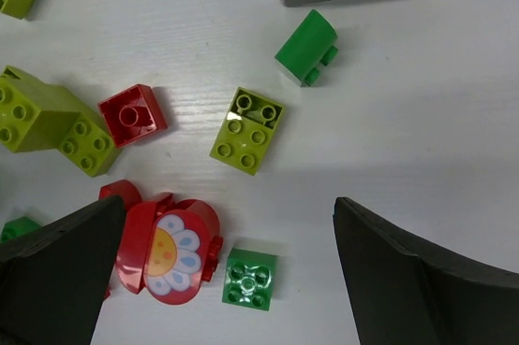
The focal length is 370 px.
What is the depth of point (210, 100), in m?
0.25
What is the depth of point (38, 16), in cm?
25.9
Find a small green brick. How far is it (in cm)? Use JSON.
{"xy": [250, 268], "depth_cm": 23.6}
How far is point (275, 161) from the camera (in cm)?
24.5
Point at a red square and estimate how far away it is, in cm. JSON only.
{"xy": [132, 113], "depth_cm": 23.9}
